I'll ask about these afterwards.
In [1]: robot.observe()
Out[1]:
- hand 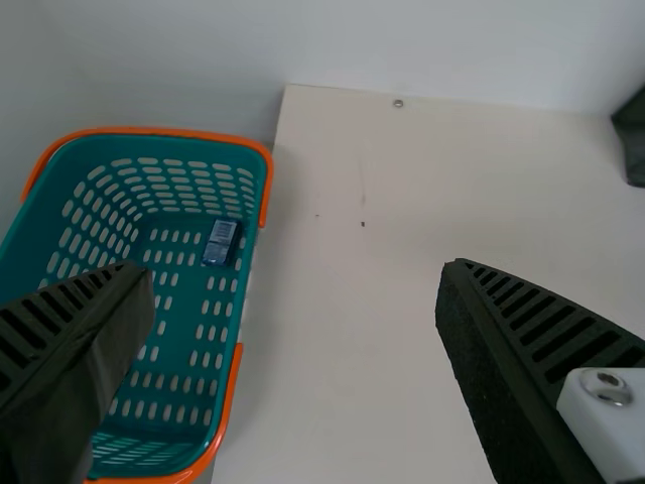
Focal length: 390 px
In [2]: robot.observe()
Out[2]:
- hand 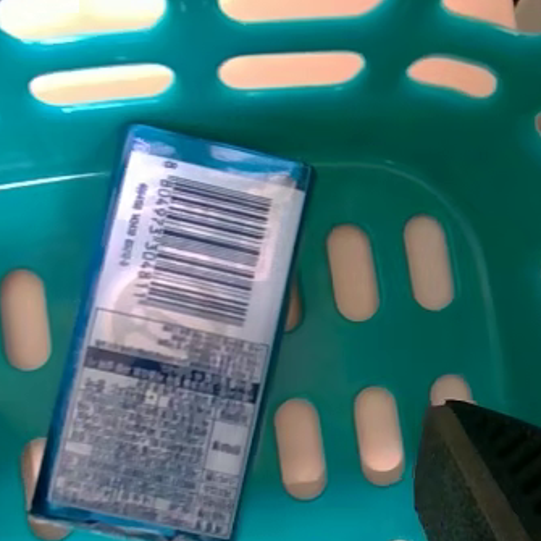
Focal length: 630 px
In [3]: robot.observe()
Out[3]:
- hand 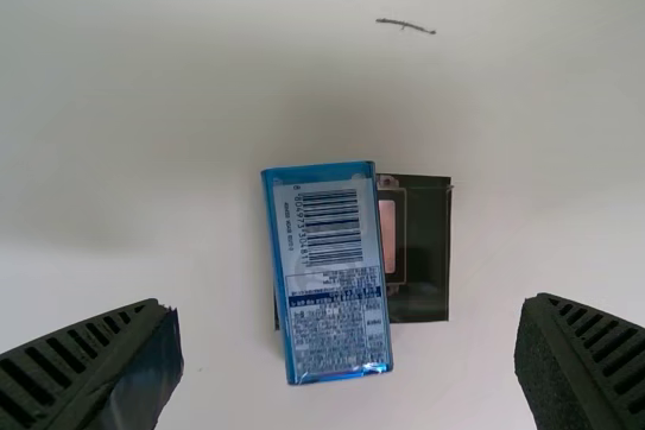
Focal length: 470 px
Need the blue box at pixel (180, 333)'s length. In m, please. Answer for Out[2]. around 0.076 meters
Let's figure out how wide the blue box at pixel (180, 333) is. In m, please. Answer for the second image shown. 0.037 meters or so.
